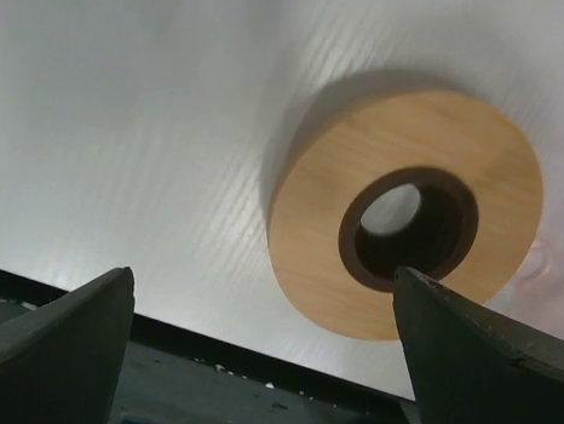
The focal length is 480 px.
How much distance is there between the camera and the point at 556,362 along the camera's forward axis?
0.07 m

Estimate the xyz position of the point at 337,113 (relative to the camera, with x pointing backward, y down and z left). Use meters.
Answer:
(-0.192, -0.040, -0.021)

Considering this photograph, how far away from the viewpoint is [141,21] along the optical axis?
17.9 centimetres

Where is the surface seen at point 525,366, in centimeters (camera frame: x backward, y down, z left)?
(-7.5, 2.4, -3.8)

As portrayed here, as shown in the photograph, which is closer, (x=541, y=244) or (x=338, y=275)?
(x=338, y=275)

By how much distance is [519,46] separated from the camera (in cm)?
20.1

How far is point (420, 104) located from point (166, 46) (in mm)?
101

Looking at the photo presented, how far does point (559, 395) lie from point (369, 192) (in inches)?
5.33

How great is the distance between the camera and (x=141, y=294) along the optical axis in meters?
0.24

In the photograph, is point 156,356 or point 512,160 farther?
point 156,356

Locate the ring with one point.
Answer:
[315, 252]

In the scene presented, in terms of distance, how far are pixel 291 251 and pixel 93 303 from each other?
0.11m

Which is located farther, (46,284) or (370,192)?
(46,284)

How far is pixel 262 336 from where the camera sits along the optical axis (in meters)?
0.26

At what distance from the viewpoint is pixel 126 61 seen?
0.607 ft

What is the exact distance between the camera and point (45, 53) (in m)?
0.18

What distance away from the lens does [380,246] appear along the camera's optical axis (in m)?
0.23

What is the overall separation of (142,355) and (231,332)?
0.162 feet
